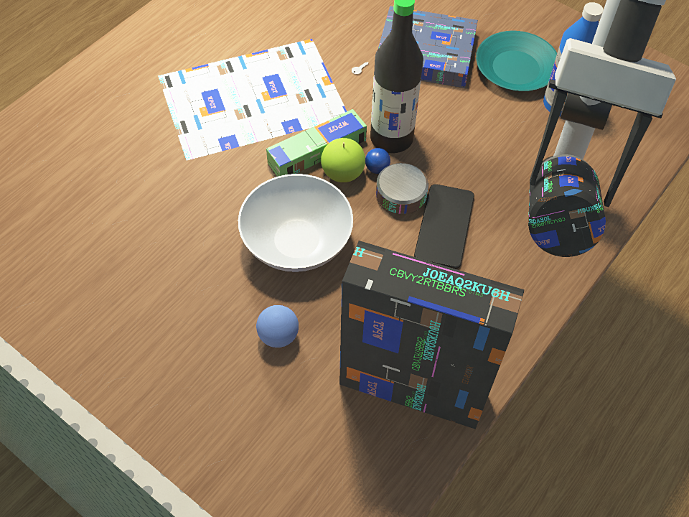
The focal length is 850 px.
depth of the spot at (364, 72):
5.2 feet
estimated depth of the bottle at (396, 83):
4.4 feet
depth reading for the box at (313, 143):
4.7 feet
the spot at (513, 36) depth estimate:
5.3 feet
